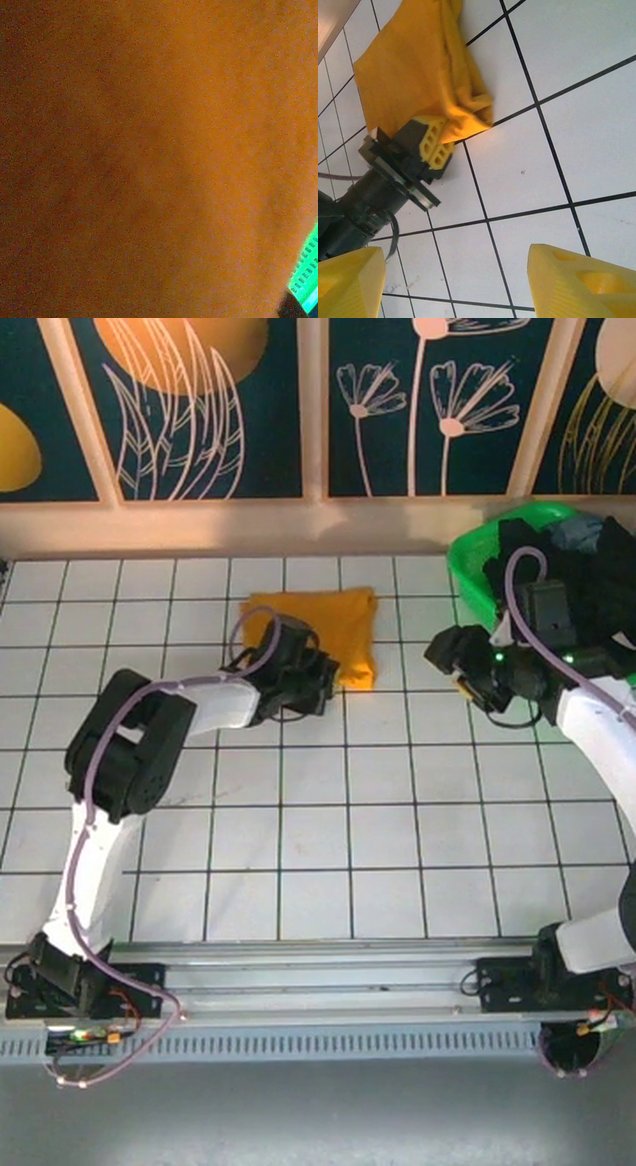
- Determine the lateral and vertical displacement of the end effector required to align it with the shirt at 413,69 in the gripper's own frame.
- 5.2 cm left / 2.7 cm up
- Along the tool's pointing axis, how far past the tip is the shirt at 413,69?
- 29.6 cm
